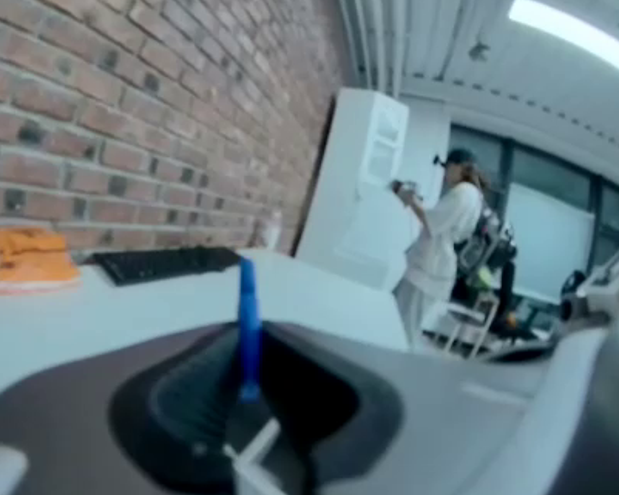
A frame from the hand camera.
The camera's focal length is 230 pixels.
<question>Tell me how far into the scene pixel [324, 105] sits, measured from the camera.</question>
<answer>55 in</answer>
<question>What's farther from the viewpoint: pixel [449, 319] or pixel [122, 201]?</question>
<answer>pixel [449, 319]</answer>
<question>For this image, is pixel [391, 96] less than 50 in away from the camera? True or false?</question>
<answer>false</answer>
<question>If you stretched a string from pixel [391, 96] straight to pixel [324, 105], how long would it be?</question>
<answer>59 in</answer>
<question>What's the camera depth reading for pixel [371, 306]?</question>
<answer>29 in</answer>
<question>So how far is pixel [105, 296] from pixel [122, 201]?</question>
<answer>8 in</answer>
<question>Could you estimate how far pixel [105, 296] is from the camera?</question>
<answer>11 in</answer>
